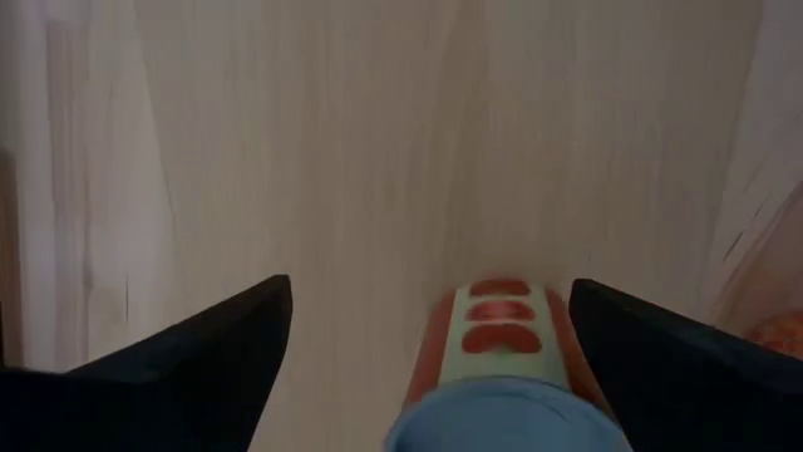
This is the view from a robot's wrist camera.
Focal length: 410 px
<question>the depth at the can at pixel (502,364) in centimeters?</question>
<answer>approximately 9.6 centimetres</answer>
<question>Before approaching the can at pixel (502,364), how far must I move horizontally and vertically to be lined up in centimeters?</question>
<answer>right by 1.3 centimetres and down by 0.7 centimetres</answer>
